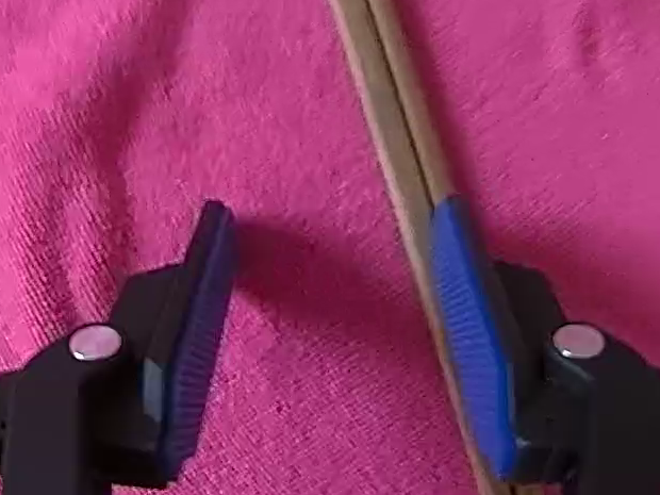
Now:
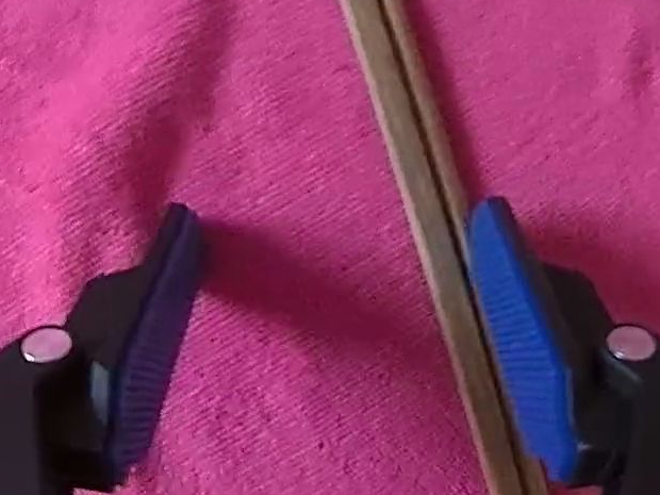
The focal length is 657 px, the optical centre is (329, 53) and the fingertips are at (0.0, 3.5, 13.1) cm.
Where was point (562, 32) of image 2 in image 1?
[514, 2]
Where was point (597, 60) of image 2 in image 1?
[546, 28]
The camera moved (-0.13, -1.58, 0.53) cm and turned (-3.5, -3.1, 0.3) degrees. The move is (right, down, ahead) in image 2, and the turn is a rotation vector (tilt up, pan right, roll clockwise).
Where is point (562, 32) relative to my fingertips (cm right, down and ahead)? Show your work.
In image 1: (514, 2)
Lens distortion: small
With the camera's turn undone = (514, 2) rotated by (3.5, 3.1, -0.3) degrees = (554, -41)
Shift in y = -41 - 32 = -73 px
Pixels from centre = -41 - 53 = -94 px
Depth = (focal length * move down - pixels from centre * move ahead) / shift = (657 * (-1.58) - (-94) * 0.53) / (-73) = (-1038.06 - (-49.82)) / (-73) = -988.24 / (-73) = 13.5 cm
Right of the camera: about 5.0 cm
Down from the camera: about -0.5 cm
Offset = (right, down, depth) - fingertips = (5.0, -0.5, 13.5) - (0.0, 3.5, 13.1) = (5.0, -4.0, 0.4) cm
Between the fingers? no
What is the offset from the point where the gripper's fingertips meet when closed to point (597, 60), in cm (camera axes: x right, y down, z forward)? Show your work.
In image 1: (546, 28)
Lens distortion: significant, but it mostly cancels in the depth
With the camera's turn undone = (546, 28) rotated by (3.5, 3.1, -0.3) degrees = (587, -15)
Shift in y = -15 - 60 = -75 px
Pixels from centre = -15 - 53 = -68 px
Depth = (focal length * move down - pixels from centre * move ahead) / shift = (657 * (-1.58) - (-68) * 0.53) / (-75) = (-1038.06 - (-36.04)) / (-75) = -1002.02 / (-75) = 13.4 cm
Right of the camera: about 5.8 cm
Down from the camera: about 0.1 cm
Offset = (right, down, depth) - fingertips = (5.8, 0.1, 13.4) - (0.0, 3.5, 13.1) = (5.8, -3.4, 0.3) cm
Between the fingers? no
